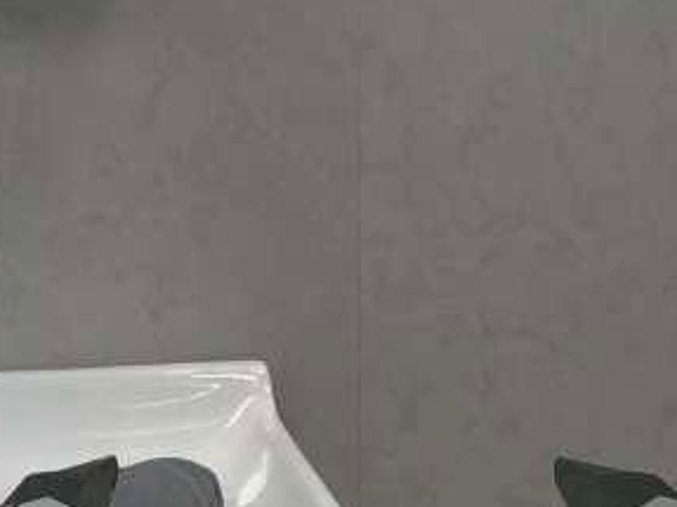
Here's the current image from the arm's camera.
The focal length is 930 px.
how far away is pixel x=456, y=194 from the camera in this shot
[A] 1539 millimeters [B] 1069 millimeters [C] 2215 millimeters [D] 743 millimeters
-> [D]
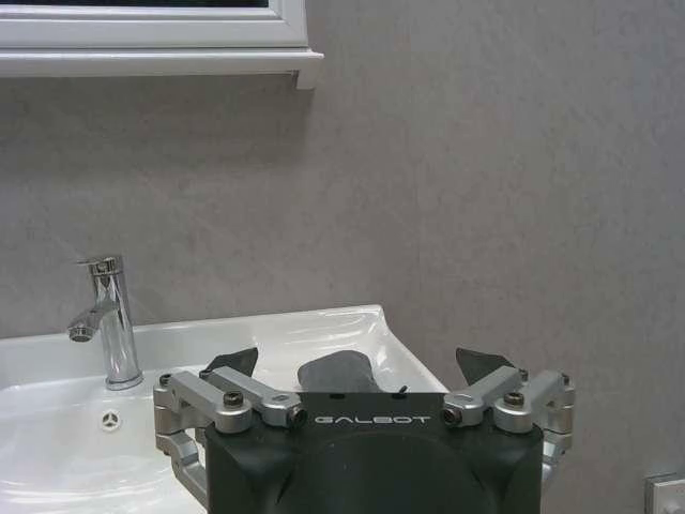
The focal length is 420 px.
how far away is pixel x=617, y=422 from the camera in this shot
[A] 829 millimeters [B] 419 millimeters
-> [A]
